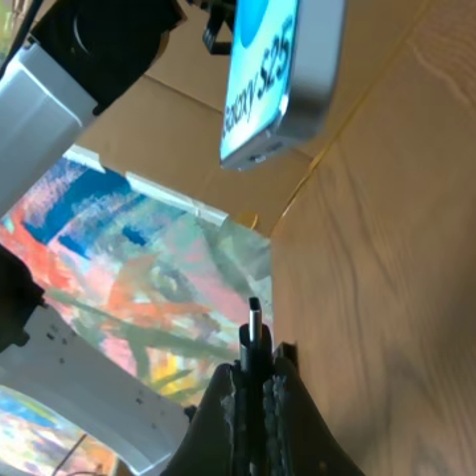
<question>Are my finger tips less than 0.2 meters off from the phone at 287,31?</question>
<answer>Yes</answer>
